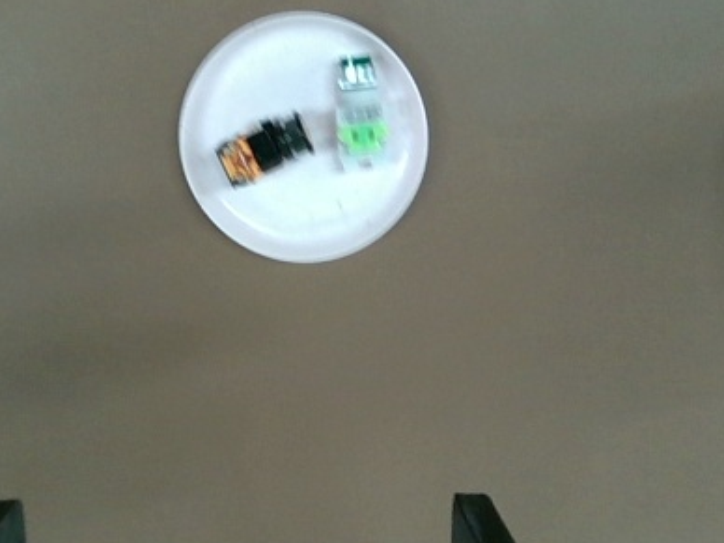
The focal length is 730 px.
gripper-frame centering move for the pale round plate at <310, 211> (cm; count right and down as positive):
(2.6, -4.8)
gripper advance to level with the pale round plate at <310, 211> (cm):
41.2
